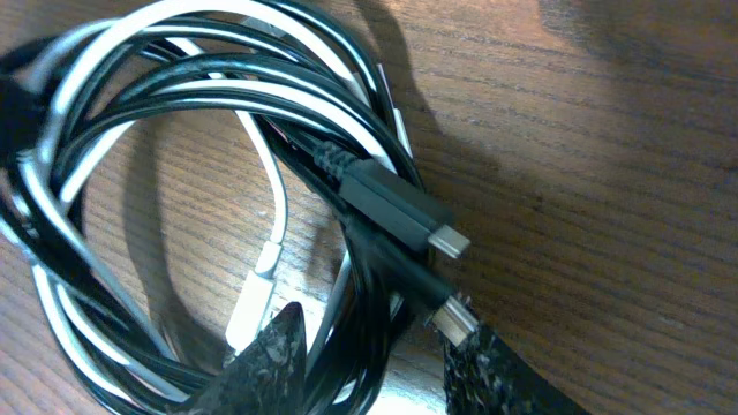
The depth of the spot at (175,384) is 10.3 cm.
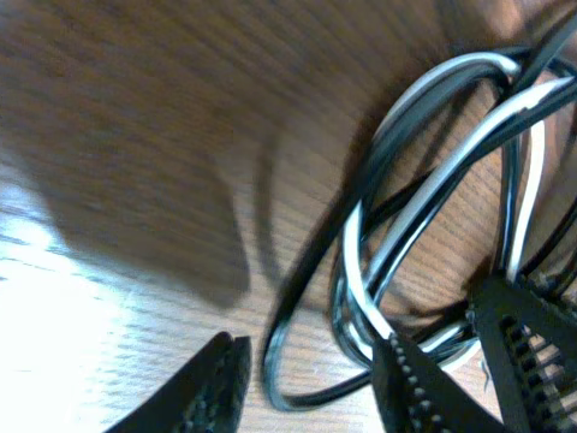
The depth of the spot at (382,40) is 8.2 cm.
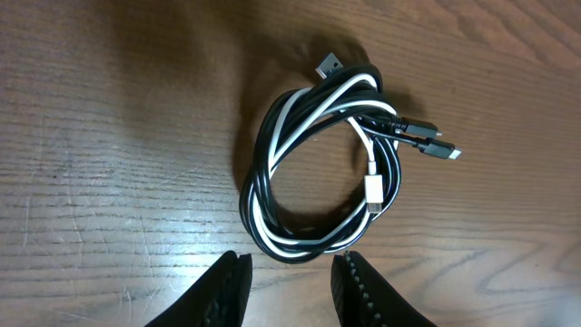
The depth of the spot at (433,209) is 24.9 cm.
